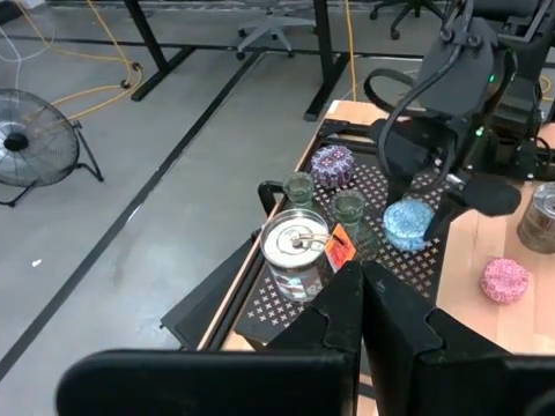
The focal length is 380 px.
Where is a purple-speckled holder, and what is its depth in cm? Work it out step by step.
Pixel: (332, 162)
Endpoints: (311, 166), (354, 166)
Size in the image = 354 - 311 = 43 px
Physical size ~ 6.1 cm
Distance = focal length * physical size / size in the image = 380 * 6.1 / 43 = 53.9 cm
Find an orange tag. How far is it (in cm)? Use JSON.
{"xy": [339, 247], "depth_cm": 40.8}
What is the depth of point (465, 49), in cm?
29.9
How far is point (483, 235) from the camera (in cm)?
63.9
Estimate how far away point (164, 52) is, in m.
3.102
